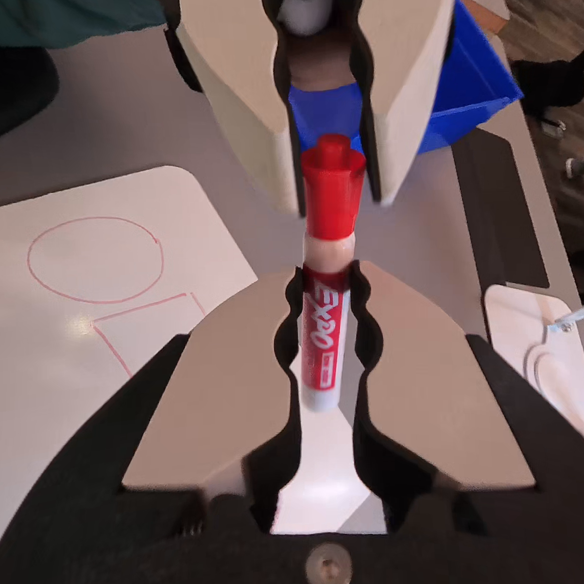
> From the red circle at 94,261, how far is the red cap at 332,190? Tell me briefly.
Approximately 0.244 metres.
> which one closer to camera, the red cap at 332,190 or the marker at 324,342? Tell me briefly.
the red cap
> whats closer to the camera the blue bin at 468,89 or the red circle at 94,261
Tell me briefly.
It's the red circle.
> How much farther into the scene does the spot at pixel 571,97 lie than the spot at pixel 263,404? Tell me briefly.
Depth difference is 2.030 metres.
